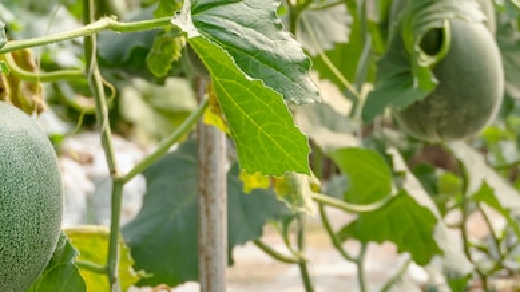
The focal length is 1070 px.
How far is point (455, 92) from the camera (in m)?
1.649
